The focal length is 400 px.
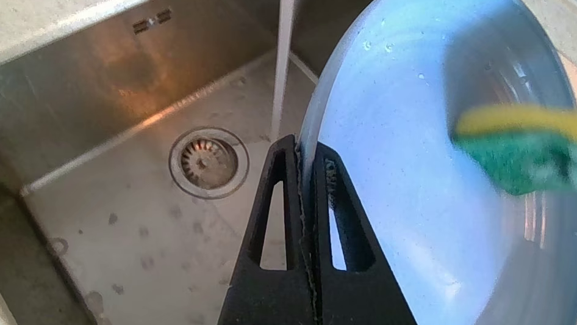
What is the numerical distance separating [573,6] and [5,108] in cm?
69.1

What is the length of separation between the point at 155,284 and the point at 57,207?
180mm

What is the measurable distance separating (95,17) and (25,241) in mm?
270

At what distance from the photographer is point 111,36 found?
445mm

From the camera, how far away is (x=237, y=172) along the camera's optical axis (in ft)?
1.965

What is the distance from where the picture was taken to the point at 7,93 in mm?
406

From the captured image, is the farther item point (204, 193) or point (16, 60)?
point (204, 193)

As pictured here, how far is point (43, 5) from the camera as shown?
40.2 centimetres

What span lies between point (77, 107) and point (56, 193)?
13.9 cm

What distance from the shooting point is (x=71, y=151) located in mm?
544

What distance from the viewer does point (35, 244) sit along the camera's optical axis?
1.550ft

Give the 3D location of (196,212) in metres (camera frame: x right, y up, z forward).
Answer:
(-0.134, -0.071, 0.563)

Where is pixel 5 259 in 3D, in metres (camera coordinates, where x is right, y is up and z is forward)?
(-0.260, -0.089, 0.341)

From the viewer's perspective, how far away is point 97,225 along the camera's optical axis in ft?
1.746

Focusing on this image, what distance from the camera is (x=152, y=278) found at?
513mm

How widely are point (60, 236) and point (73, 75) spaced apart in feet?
0.728

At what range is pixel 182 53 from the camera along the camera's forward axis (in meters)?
0.548

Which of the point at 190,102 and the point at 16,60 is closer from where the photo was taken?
the point at 16,60

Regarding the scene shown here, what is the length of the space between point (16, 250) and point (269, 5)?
18.23 inches

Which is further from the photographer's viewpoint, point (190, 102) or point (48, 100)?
point (190, 102)

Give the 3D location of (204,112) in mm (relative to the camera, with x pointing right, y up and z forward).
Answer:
(-138, 82, 638)
